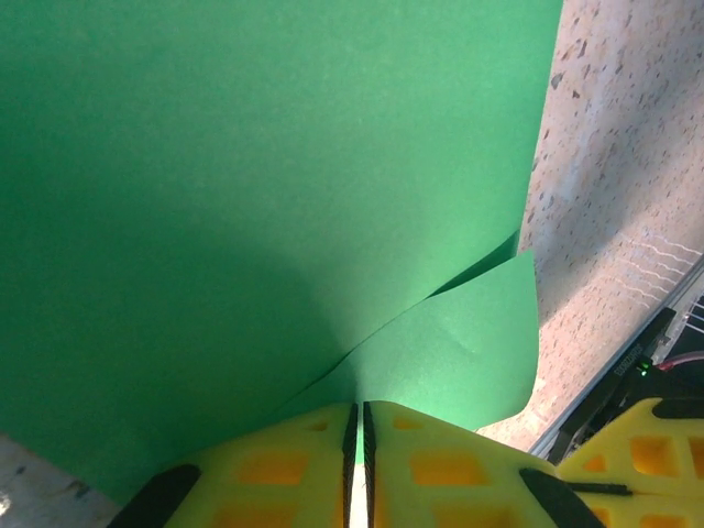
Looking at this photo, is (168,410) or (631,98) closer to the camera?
(168,410)

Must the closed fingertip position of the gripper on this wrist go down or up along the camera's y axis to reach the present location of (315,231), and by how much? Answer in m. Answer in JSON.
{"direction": "up", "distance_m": 0.039}

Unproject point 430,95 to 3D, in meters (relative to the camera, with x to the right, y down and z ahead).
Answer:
(0.012, -0.027, 0.067)

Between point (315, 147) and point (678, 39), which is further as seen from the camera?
point (678, 39)

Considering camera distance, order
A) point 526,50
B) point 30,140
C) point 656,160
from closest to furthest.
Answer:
1. point 30,140
2. point 526,50
3. point 656,160

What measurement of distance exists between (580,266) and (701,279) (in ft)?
1.556

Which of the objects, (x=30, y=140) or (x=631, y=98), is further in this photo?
(x=631, y=98)

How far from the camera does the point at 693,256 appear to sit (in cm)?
38.3

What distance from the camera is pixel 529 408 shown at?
0.701 ft

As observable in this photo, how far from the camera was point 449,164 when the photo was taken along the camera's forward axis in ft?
0.257

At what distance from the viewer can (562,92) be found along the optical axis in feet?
0.309

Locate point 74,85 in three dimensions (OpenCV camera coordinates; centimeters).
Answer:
(-2.5, -1.6, 3.8)

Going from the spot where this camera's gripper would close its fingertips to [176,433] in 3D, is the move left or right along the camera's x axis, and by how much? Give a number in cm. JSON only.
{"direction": "left", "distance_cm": 2.8}

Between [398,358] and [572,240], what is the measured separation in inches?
3.27

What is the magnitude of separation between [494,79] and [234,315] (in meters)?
0.060

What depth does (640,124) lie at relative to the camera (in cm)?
13.6

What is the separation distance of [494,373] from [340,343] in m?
0.075

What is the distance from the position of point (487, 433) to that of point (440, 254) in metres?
0.123

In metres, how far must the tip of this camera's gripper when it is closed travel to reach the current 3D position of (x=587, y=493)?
0.072

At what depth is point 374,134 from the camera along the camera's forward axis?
6.3 centimetres

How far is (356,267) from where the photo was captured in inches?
2.95

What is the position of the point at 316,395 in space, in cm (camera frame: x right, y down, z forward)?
(-0.7, 2.6, 8.4)

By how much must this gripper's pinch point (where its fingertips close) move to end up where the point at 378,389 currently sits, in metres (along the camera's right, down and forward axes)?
(0.005, -0.006, 0.004)

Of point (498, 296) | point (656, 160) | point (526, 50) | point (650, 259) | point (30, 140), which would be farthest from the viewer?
point (650, 259)

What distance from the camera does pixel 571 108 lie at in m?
0.100

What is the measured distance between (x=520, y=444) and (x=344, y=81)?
0.805 ft

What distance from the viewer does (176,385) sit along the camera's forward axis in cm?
6.1
